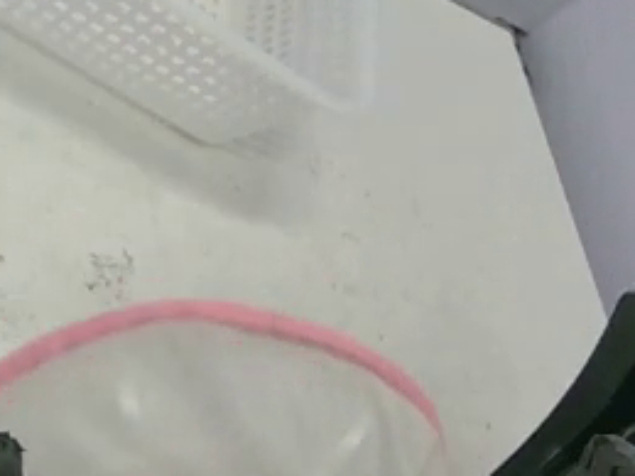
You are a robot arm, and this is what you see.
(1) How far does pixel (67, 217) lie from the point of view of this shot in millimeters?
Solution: 549 millimeters
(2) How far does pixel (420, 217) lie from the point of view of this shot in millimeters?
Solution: 781 millimeters
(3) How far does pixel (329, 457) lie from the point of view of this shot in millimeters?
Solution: 269 millimeters
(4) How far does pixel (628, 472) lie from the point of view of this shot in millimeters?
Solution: 125 millimeters
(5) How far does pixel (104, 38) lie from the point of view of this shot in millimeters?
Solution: 568 millimeters
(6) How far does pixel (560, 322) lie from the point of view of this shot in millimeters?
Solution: 853 millimeters
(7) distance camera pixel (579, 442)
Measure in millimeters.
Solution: 285 millimeters
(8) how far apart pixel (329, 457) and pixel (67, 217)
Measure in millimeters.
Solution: 316 millimeters
